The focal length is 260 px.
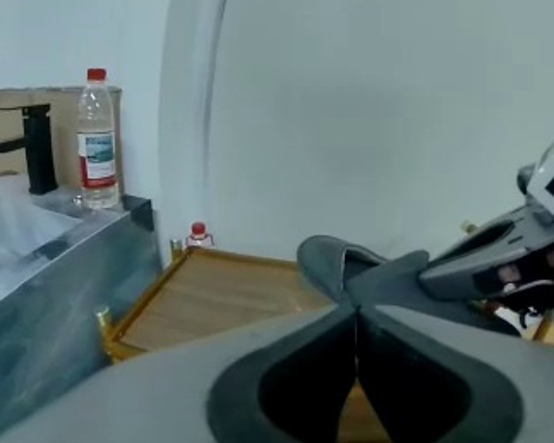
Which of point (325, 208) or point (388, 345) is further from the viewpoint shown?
point (325, 208)

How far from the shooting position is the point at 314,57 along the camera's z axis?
51.8cm

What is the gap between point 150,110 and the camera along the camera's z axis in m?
0.467

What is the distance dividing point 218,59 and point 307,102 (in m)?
0.241

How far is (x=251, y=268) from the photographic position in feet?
1.896

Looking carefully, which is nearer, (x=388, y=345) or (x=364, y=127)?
(x=388, y=345)

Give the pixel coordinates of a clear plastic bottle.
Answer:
[98, 136]

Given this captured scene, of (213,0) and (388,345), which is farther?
(213,0)

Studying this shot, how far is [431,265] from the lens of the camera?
19.7cm

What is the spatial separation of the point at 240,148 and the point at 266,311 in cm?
38.1

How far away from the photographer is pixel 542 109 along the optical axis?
1.468 ft

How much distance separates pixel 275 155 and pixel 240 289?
0.318 meters

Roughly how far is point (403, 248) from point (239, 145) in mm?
538

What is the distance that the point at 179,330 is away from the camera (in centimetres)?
40.9

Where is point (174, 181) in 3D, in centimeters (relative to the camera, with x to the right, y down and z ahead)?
(-22.4, -8.1, 56.5)

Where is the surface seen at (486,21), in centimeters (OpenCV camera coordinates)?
(51.4, -51.2, 38.9)

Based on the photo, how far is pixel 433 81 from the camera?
49.0 cm

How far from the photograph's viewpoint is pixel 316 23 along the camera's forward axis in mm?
484

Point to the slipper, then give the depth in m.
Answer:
[349,265], 0.278 m
